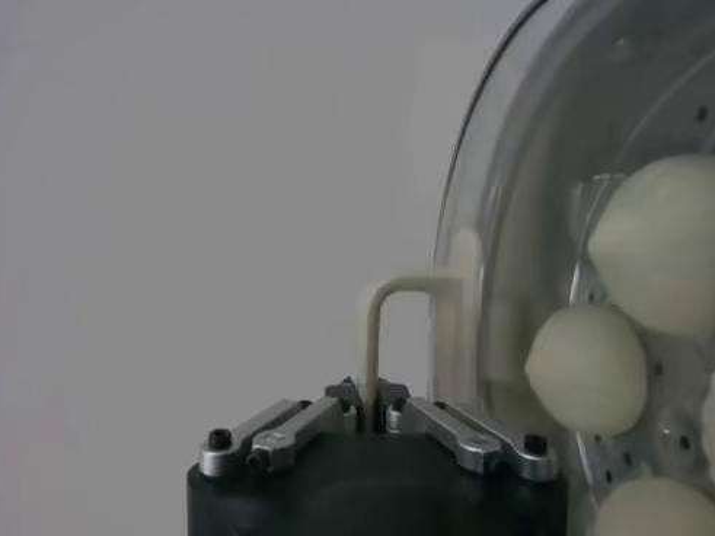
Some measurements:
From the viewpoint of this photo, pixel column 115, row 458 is 49.1 cm away.
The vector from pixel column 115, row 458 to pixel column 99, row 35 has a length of 43.2 cm.
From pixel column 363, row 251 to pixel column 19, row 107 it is 38.6 cm.
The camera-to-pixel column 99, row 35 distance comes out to 47.1 cm.
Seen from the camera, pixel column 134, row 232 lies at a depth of 48.9 cm.
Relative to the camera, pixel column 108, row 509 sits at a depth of 48.9 cm.
